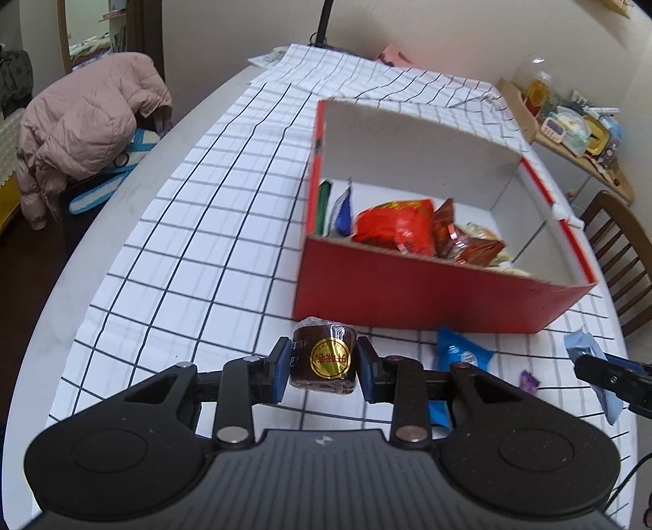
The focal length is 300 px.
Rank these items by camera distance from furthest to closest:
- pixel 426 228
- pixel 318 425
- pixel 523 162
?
pixel 523 162 > pixel 426 228 > pixel 318 425

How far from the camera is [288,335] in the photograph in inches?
9.81

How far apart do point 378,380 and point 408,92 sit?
2.490ft

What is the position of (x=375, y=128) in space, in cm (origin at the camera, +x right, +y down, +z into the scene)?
(6.0, -16.4, 32.0)

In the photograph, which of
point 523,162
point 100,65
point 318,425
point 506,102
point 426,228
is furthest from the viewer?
point 506,102

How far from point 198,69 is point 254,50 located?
24.4 centimetres

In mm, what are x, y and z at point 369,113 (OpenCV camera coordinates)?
(52, -175, 306)

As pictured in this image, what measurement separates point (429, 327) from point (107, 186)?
2.953 feet

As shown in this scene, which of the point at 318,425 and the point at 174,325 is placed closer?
the point at 318,425

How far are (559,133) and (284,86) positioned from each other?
32.05 inches

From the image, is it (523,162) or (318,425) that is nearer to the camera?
(318,425)

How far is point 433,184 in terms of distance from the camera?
0.38 m

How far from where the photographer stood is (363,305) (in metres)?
0.23

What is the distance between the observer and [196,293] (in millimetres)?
257

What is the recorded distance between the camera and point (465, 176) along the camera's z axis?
0.36 metres

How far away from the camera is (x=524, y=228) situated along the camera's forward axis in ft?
1.06

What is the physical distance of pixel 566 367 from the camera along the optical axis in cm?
26.5

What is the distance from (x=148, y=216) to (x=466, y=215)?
40.6cm

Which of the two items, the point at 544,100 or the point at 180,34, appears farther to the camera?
the point at 180,34

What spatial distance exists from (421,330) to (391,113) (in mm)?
234

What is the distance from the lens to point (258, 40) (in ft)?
2.68

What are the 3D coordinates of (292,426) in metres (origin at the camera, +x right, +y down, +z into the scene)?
(-0.023, 0.115, 0.206)

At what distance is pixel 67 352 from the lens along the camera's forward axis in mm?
195
